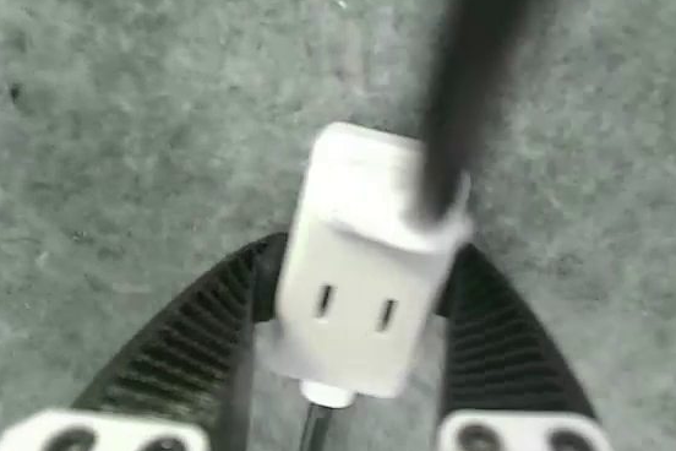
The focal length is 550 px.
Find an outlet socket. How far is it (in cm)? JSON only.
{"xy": [366, 275], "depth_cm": 11.2}
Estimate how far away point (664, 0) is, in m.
0.124
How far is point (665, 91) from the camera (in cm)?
12.8
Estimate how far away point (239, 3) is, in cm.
12.8
